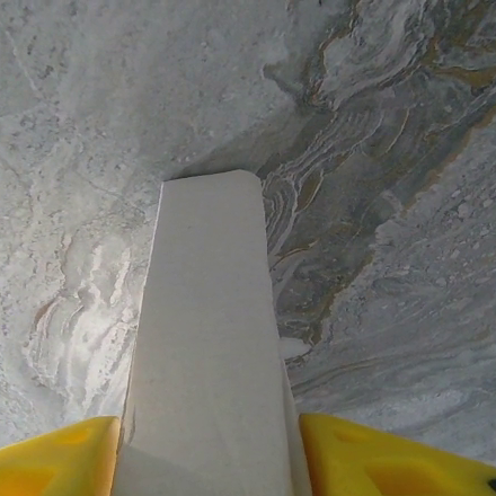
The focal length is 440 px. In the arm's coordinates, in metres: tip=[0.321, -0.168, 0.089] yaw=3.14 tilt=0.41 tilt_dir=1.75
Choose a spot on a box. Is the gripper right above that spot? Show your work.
Box: pixel (212, 373)
Where the gripper would land: (187, 203)
Error right in the picture ≈ 0.002 m
Error up in the picture ≈ 0.017 m, after correcting for the viewing angle (in raw pixels, the point is below the landing spot)
Picture right, in the arm's axes = (cos(yaw), sin(yaw)) = (cos(3.14), sin(3.14)) = (-1.000, 0.002)
Picture up, in the arm's axes = (-sin(yaw), cos(yaw)) = (-0.002, -1.000)
Move = error right · picture right + error up · picture up = 0.002 · (-1.000, 0.002) + 0.017 · (-0.002, -1.000) = (-0.002, -0.017) m
Goal = tip + move = (0.321, -0.168) + (-0.002, -0.017) = (0.319, -0.185) m
Length of the move = √((-0.002)² + (-0.017)²) = 0.017 m
Lined up (within 0.02 m)? 0.017 < 0.02, so yes
